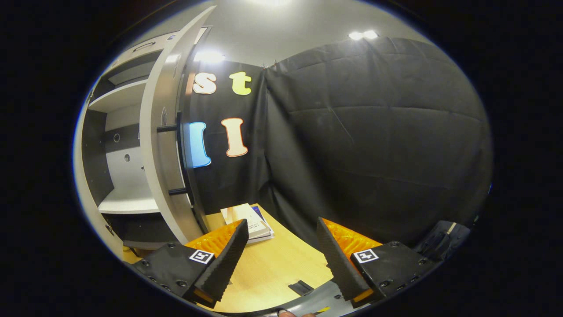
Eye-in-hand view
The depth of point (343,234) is 10.2 cm.
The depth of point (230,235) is 10.5 cm.
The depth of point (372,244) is 7.7 cm.
